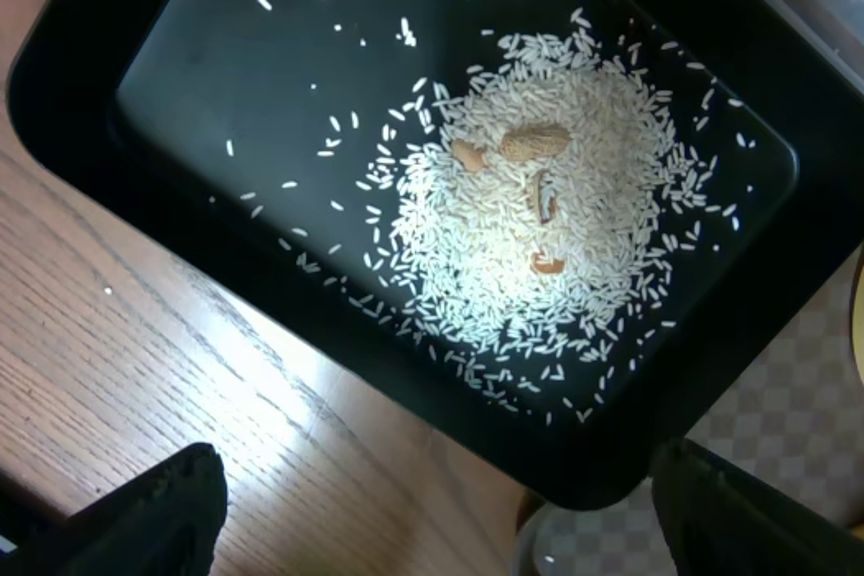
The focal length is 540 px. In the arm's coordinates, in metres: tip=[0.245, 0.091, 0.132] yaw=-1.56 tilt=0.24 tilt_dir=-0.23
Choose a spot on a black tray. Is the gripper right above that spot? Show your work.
Black tray: at (129, 132)
Where the gripper would land: (414, 286)
Gap right in the image ≈ -0.114 m
Gap up in the image ≈ 0.064 m
Image right, in the arm's axes = (cos(yaw), sin(yaw)) = (cos(-1.56), sin(-1.56)) = (0.011, -1.000)
Image up, in the arm's axes = (-sin(yaw), cos(yaw)) = (1.000, 0.011)
Move = gap right × image right + gap up × image up = -0.114 × (0.011, -1.000) + 0.064 × (1.000, 0.011) = (0.063, 0.115) m
Goal = tip + move = (0.245, 0.091) + (0.063, 0.115) = (0.308, 0.206) m
Length of the move = √(0.063² + 0.115²) = 0.131 m
Lined up (within 0.02 m)? 0.131 ≥ 0.02, so no
